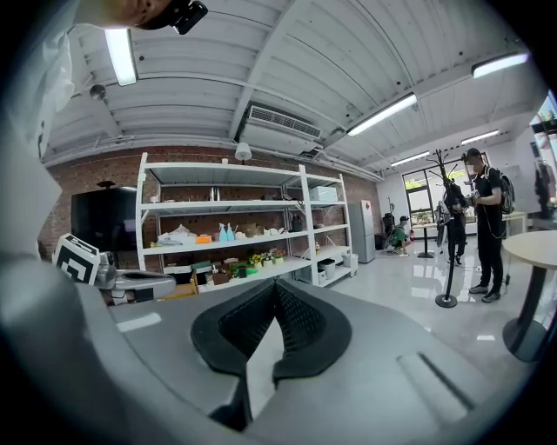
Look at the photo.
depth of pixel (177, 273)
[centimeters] Its depth is about 121 centimeters.
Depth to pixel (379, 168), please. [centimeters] Somewhere near 401 centimeters.
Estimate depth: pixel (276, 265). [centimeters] Approximately 166 centimeters.
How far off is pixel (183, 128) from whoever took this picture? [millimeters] Somewhere near 1587 millimeters.
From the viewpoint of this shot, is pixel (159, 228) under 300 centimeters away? Yes
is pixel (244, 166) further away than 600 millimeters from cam Yes
